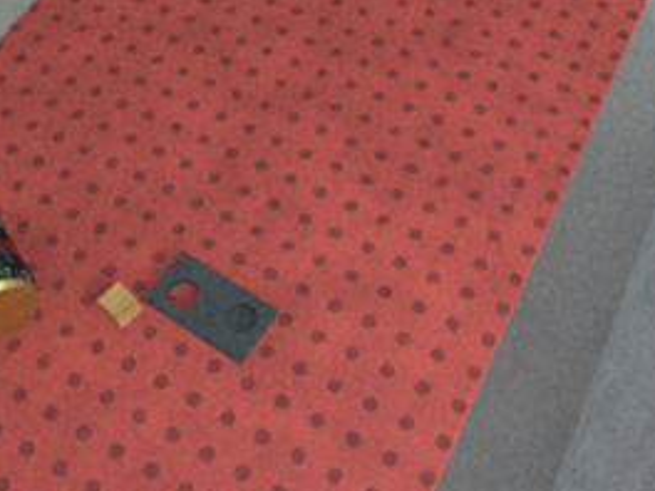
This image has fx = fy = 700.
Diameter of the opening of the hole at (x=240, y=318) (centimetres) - 2.5cm
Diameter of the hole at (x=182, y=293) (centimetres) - 2.5cm
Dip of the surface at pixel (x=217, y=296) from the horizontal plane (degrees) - 1 degree
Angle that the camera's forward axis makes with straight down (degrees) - 28 degrees
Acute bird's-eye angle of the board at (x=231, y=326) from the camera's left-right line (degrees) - 33 degrees
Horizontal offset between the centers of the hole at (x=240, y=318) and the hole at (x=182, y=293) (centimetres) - 5.1cm
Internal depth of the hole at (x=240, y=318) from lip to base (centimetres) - 0.7cm
